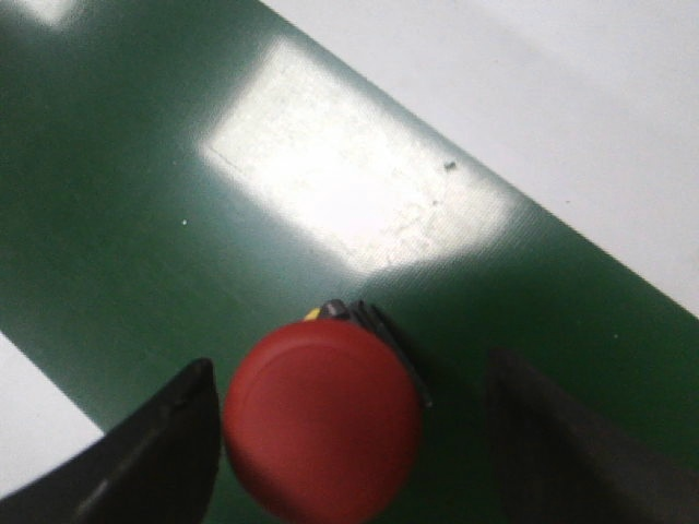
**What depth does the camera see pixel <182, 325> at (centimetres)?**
17.9 cm, roughly.

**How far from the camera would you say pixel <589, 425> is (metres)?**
Its depth is about 0.083 m.

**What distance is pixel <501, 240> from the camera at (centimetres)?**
The camera is 16.6 cm from pixel <501, 240>.

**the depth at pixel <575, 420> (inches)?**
Somewhere near 3.3 in.

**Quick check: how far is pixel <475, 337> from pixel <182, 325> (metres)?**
I get 0.096 m.

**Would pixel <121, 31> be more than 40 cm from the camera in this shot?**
no

